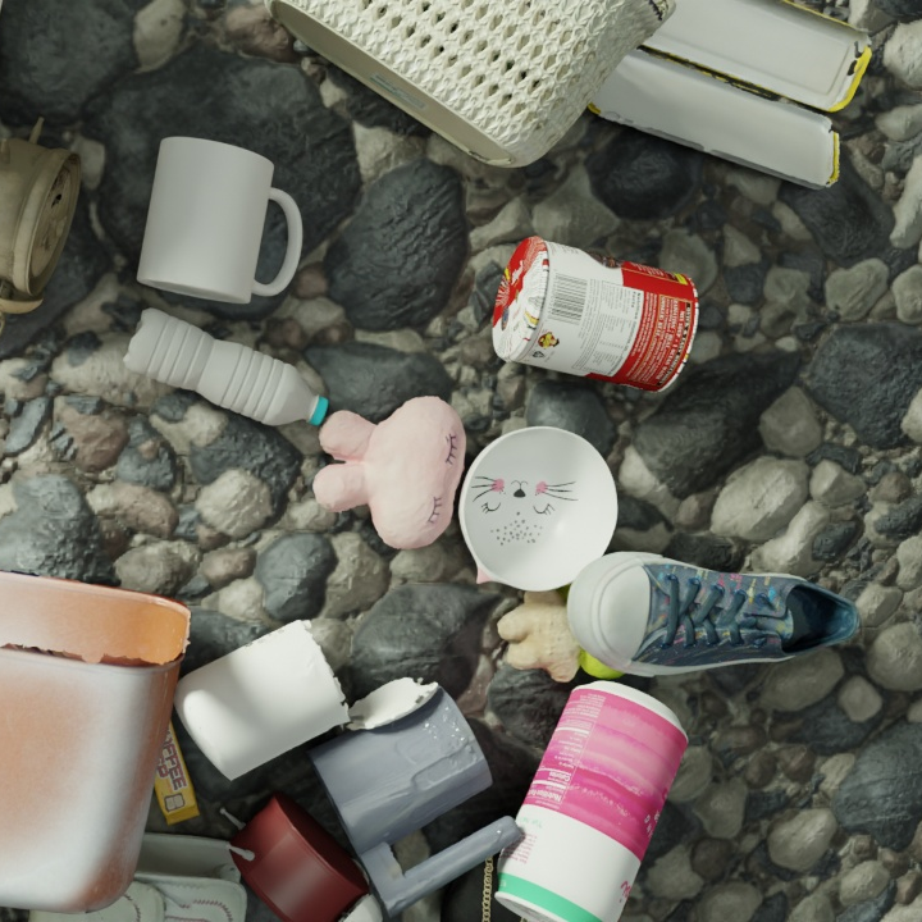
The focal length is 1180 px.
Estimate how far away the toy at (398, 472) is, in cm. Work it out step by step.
Endpoints: (312, 481), (461, 480)
Actual size ≈ 10.3 cm
Apparent size = √((461 − 312)² + (481 − 480)²) = 149 px
Depth = focal length × actual size / apparent size = 1180 × 10.3 / 149 = 81.6 cm
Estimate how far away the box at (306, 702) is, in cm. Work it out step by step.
Endpoints: (213, 763), (437, 684)
Actual size ≈ 16.2 cm
Apparent size = √((437 − 213)² + (763 − 684)²) = 238 px
Depth = focal length × actual size / apparent size = 1180 × 16.2 / 238 = 80.3 cm
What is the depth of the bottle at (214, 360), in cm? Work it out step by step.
Endpoints: (131, 336), (326, 415)
Actual size ≈ 14.0 cm
Apparent size = √((326 − 131)² + (415 − 336)²) = 210 px
Depth = focal length × actual size / apparent size = 1180 × 14.0 / 210 = 78.7 cm
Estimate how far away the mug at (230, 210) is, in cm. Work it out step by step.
Endpoints: (148, 209), (303, 236)
Actual size ≈ 10.3 cm
Apparent size = √((303 − 148)² + (236 − 209)²) = 157 px
Depth = focal length × actual size / apparent size = 1180 × 10.3 / 157 = 77.4 cm
